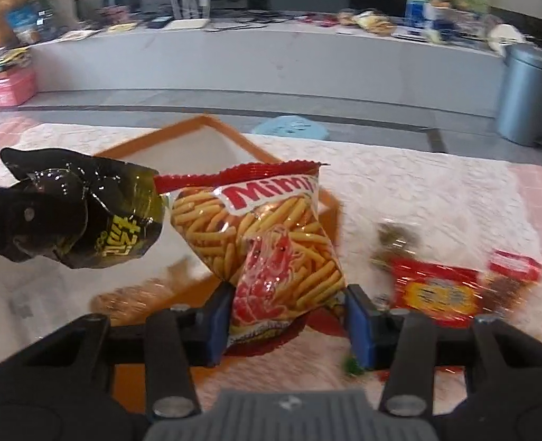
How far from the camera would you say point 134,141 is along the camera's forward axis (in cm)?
38.7

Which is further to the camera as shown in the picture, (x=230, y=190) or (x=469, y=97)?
(x=469, y=97)

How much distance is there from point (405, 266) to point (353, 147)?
0.889ft

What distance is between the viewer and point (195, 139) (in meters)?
0.432

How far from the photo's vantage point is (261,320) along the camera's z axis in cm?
12.3

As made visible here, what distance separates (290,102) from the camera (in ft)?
5.427

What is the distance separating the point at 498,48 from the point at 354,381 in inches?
64.67

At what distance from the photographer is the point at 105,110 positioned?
170.7 cm

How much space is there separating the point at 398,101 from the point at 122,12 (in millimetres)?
1521

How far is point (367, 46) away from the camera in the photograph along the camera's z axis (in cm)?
149.6

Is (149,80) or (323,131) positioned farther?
(149,80)

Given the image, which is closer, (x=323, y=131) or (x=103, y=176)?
(x=103, y=176)

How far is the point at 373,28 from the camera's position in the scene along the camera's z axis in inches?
60.19

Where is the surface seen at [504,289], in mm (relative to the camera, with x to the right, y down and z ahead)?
(233, 72, 345)

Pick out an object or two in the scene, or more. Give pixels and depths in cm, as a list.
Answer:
- small red packet (513, 269): 36.3 cm
- snack (133, 296): 34.5 cm

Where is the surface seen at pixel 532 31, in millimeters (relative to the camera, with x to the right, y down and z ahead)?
(1269, -909, 1458)

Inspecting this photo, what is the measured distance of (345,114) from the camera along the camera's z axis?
1.573 m

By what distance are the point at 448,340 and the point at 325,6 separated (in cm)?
193.2
